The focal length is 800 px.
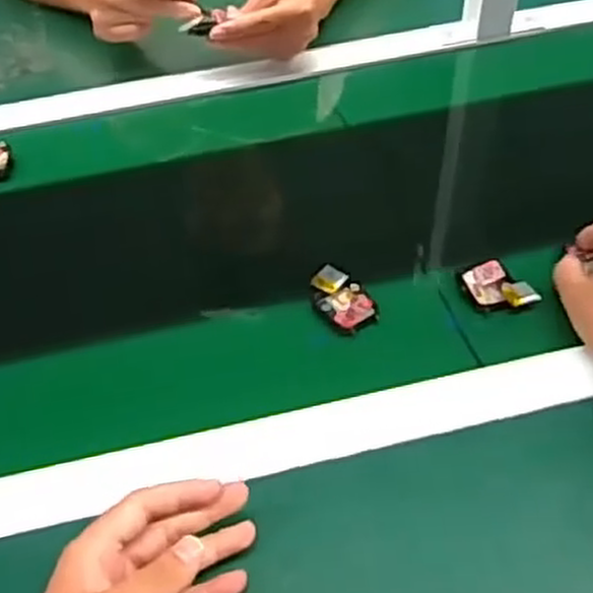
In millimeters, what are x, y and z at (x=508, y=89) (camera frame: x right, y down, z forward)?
(227, -224, 876)

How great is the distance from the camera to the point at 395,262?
1.191 meters

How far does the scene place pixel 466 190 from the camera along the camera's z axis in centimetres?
95.7

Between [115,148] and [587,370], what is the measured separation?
1.686 ft

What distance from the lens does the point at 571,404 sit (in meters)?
0.524

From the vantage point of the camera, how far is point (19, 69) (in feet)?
2.718

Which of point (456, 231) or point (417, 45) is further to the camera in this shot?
point (456, 231)

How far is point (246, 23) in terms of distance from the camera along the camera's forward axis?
2.453ft

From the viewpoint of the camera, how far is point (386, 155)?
1137 millimetres

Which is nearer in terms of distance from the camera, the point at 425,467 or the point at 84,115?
the point at 425,467

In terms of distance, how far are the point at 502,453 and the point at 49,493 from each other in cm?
28.9

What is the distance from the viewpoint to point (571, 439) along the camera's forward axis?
0.517 meters

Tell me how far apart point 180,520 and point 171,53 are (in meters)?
0.604

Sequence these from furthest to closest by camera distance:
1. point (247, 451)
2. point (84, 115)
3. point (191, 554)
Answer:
point (84, 115) > point (247, 451) > point (191, 554)

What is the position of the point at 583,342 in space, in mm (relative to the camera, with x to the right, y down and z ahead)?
(191, 31, 551)

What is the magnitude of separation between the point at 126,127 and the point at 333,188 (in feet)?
1.428

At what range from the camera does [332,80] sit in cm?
120.6

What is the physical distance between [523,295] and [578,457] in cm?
12.3

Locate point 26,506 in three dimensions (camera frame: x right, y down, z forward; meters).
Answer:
(-0.167, 0.130, 0.487)

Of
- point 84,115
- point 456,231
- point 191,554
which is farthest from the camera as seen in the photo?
point 456,231

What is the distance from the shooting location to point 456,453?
52.3cm

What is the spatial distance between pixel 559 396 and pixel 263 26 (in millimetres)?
440

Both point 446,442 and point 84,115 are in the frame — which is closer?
point 446,442
